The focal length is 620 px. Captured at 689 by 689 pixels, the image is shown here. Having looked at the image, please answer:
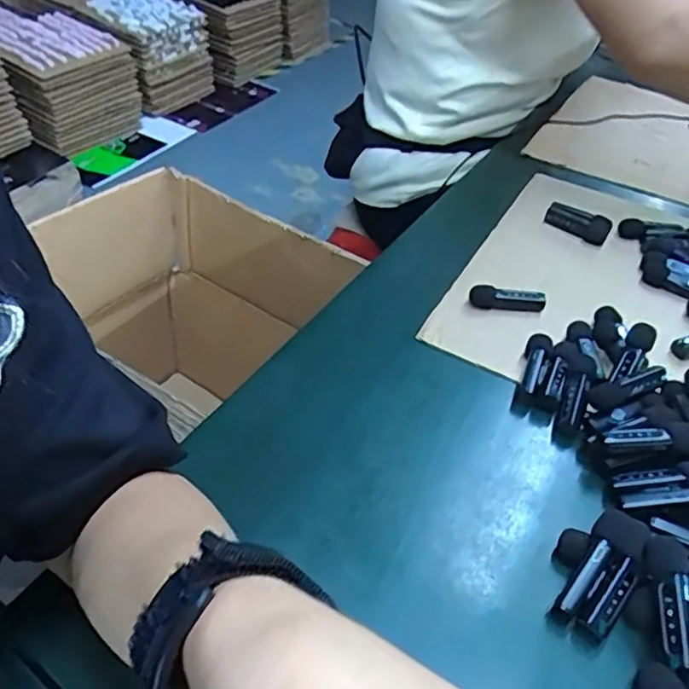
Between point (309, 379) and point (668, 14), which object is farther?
point (668, 14)

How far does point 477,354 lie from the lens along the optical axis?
1.647 ft

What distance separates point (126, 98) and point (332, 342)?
2127 mm

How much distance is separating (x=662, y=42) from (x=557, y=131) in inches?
6.48

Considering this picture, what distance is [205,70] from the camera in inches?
105.34

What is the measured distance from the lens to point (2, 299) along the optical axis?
231mm

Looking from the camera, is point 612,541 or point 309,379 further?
point 309,379

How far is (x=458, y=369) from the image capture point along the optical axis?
498 millimetres

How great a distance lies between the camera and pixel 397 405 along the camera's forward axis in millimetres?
471

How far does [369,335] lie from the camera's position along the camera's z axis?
1.706 ft

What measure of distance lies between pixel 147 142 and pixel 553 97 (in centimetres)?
171.5

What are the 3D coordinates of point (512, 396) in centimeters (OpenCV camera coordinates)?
(13.0, 4.0, 48.0)

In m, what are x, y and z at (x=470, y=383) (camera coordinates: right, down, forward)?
(0.099, 0.030, 0.489)

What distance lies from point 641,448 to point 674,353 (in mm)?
147

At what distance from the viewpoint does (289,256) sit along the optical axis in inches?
31.29

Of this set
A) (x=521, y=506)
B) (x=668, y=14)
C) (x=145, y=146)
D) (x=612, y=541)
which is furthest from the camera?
(x=145, y=146)

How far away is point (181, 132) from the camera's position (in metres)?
2.416

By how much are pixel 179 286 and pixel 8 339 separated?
747 mm

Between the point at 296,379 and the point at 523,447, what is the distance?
17.6 centimetres

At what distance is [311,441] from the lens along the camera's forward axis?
1.520 feet

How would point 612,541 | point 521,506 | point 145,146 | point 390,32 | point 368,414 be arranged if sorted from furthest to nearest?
1. point 145,146
2. point 390,32
3. point 368,414
4. point 521,506
5. point 612,541

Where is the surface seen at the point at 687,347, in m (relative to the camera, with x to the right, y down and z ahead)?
(0.285, 0.002, 0.519)

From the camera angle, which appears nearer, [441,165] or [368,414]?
[368,414]
